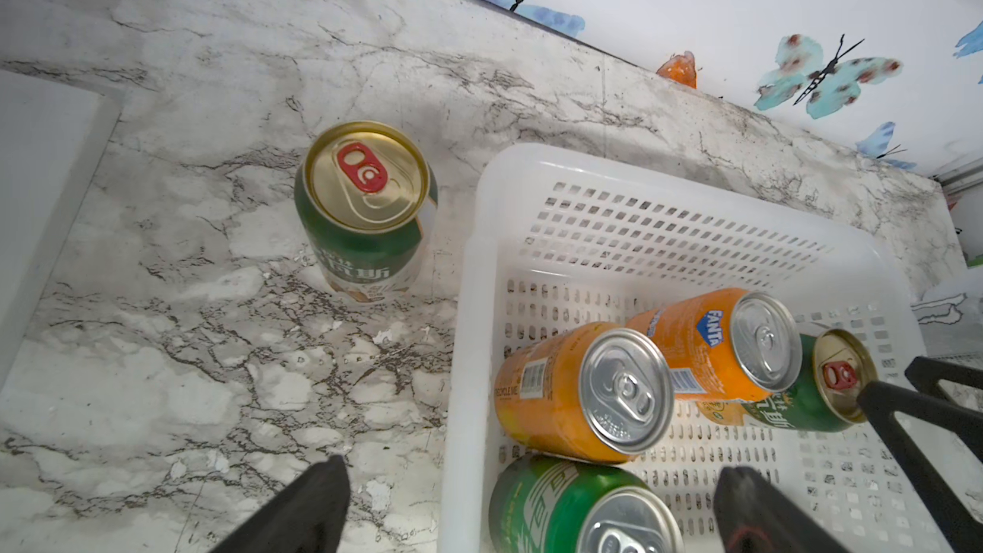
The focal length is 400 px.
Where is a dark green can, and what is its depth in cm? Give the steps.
Pixel: (816, 404)
Edge pixels: (790, 428), (861, 344)
Apparent size = √((861 − 790)² + (428 − 344)²) = 110 px
True size ≈ 6.7 cm
Distance from the camera = focal length × true size / apparent size = 400 × 6.7 / 110 = 24.4 cm
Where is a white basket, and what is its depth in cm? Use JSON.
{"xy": [598, 239], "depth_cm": 29.4}
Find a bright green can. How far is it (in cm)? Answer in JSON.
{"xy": [586, 536], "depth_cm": 16.5}
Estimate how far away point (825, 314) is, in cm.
33.2
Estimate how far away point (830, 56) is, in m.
0.44
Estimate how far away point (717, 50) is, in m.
0.44
